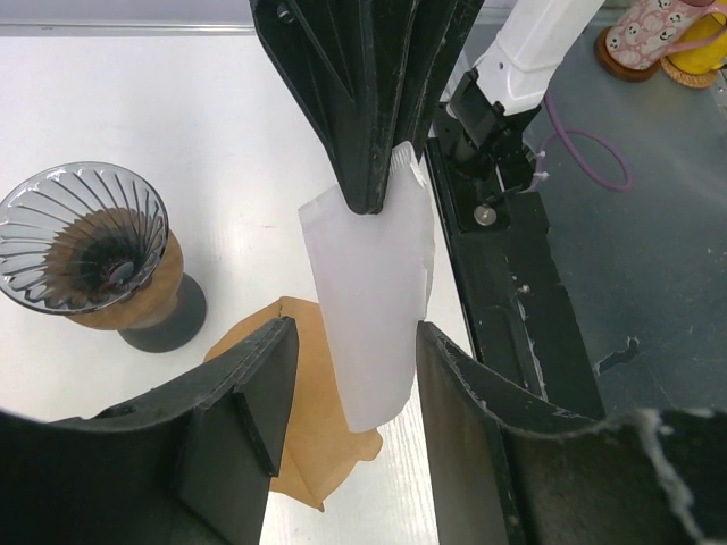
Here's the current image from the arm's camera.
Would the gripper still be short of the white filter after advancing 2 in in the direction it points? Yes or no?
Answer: no
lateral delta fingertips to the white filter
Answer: 0.2 in to the right
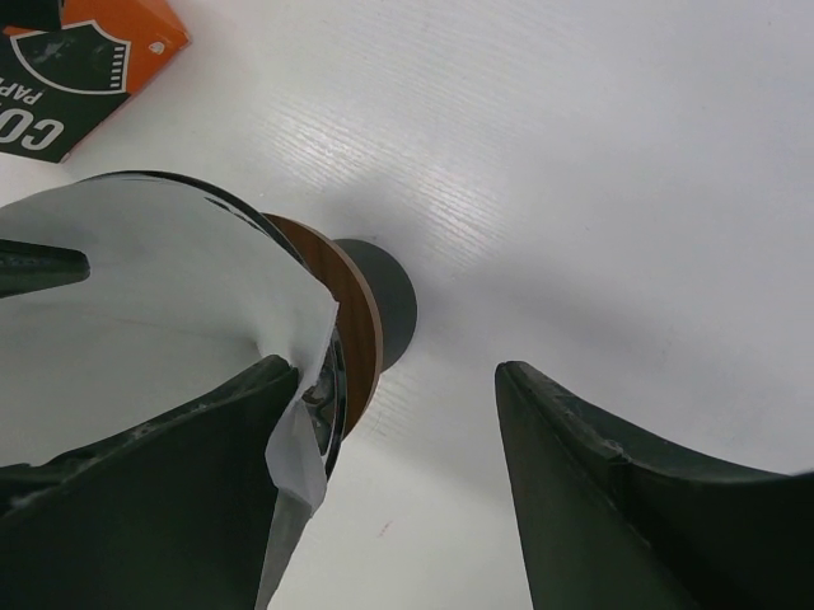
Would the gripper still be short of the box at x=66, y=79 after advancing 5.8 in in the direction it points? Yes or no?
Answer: yes
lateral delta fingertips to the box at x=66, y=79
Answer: 7.8 in to the left
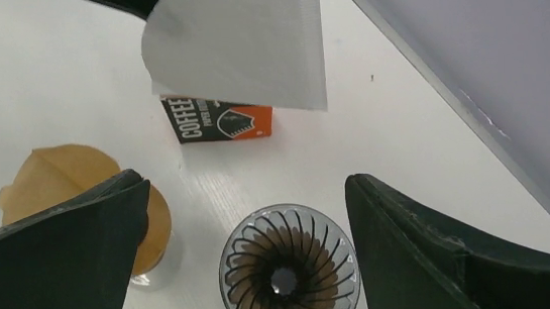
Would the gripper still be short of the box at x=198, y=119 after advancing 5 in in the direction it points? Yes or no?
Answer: yes
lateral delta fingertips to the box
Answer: 2.7 in to the left
